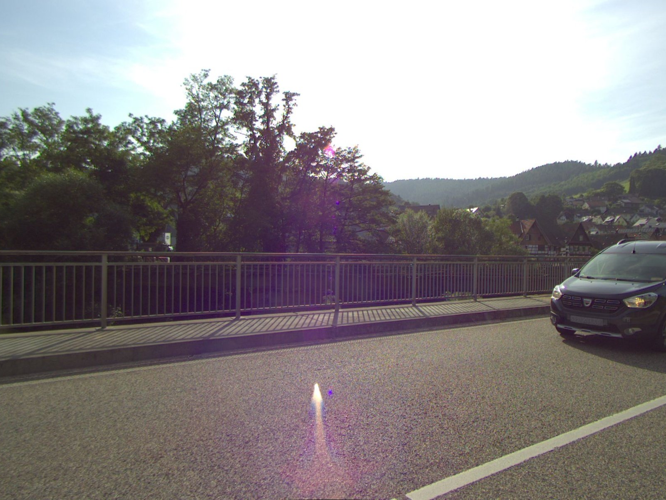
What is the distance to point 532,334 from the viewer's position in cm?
755

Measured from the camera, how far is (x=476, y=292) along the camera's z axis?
1151 centimetres

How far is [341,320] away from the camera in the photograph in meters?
7.61

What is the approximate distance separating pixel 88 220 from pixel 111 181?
6093 mm

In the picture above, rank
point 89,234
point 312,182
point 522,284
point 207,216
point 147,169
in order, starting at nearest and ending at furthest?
point 522,284, point 89,234, point 147,169, point 207,216, point 312,182

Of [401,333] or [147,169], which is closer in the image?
[401,333]

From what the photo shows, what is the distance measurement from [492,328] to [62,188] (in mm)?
26966

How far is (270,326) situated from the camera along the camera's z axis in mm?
6813

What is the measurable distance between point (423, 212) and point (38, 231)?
2012 inches

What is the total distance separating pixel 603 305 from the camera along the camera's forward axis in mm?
7600

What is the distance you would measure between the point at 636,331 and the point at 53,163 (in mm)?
39948

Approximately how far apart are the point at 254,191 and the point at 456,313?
29667 mm

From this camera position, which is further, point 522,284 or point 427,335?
point 522,284

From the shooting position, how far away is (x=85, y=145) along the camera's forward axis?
34725 mm

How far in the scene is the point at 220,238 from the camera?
3574 centimetres

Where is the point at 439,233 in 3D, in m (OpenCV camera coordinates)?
(16.55, -2.54, 63.95)

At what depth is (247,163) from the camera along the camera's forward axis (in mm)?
41204

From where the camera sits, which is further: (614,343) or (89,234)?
(89,234)

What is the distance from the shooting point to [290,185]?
45.6 meters

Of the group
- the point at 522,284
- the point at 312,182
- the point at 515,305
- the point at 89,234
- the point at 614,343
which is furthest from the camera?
the point at 312,182

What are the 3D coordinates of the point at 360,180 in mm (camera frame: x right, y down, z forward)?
(3144, -7777, 47655)

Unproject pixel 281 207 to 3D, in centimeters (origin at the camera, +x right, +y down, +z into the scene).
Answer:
(-534, -418, 4219)

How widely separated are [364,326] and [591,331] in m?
4.40
